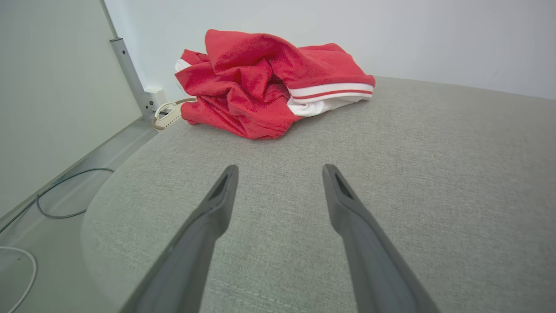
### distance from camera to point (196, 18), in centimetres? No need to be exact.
Approximately 65 centimetres.

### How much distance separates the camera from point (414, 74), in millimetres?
Estimated at 555 millimetres.

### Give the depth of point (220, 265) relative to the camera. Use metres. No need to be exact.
0.17 metres or so.

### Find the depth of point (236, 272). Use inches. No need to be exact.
Close to 6 inches.

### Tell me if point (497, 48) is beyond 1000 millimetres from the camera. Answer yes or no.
no

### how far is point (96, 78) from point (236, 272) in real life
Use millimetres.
Approximately 803 millimetres.

